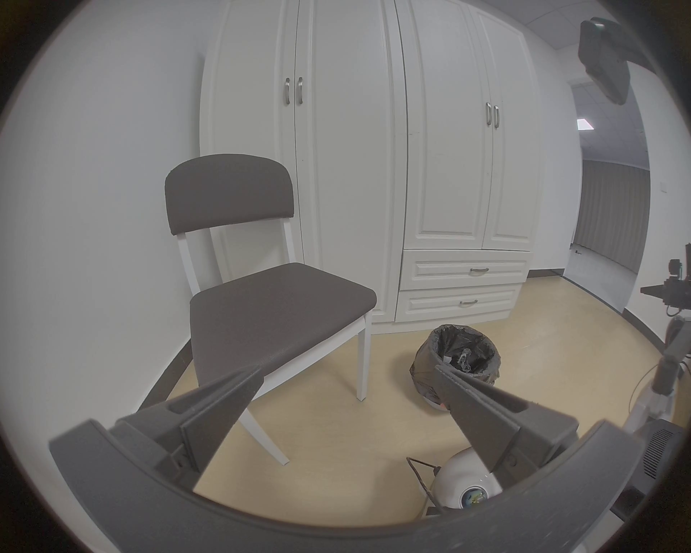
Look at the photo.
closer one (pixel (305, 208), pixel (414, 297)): pixel (305, 208)
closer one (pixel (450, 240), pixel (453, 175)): pixel (453, 175)
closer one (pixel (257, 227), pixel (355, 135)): pixel (355, 135)
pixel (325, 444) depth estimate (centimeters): 44.9
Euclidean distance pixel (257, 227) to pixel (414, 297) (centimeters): 73.7
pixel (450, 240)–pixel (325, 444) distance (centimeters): 88.4
